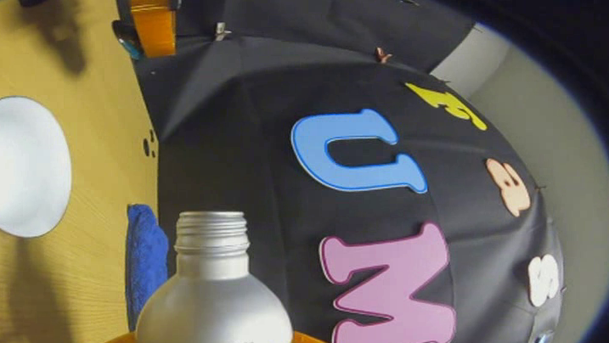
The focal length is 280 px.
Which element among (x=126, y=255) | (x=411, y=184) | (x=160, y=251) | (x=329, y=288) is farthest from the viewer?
(x=411, y=184)

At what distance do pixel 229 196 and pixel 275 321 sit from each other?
51.2cm

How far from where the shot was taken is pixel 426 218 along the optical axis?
63.0 centimetres

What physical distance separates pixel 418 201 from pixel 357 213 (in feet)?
0.60

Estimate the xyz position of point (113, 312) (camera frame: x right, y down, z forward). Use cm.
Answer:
(-19.6, 16.7, 19.5)

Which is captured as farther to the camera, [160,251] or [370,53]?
[370,53]

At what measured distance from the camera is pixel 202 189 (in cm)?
57.5

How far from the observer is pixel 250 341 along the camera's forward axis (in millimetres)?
80

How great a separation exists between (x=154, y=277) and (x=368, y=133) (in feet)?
1.97

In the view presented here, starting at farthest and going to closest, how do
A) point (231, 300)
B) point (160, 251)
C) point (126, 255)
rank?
1. point (160, 251)
2. point (126, 255)
3. point (231, 300)

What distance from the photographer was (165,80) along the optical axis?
1.893 feet

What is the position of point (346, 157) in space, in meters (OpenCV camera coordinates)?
(0.103, -0.041, 0.662)

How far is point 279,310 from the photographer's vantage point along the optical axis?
101 millimetres

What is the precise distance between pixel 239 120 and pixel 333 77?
0.28 meters

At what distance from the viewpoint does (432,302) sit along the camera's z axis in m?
0.52

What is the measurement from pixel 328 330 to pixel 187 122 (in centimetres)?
62.3

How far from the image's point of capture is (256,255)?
531 mm

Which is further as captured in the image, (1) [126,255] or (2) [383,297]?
(2) [383,297]

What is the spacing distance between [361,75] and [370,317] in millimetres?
668

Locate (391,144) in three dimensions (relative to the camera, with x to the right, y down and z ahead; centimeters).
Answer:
(23.3, -8.8, 69.7)

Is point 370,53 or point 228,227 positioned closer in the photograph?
point 228,227

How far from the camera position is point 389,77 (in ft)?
2.44

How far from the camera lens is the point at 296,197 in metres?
0.60
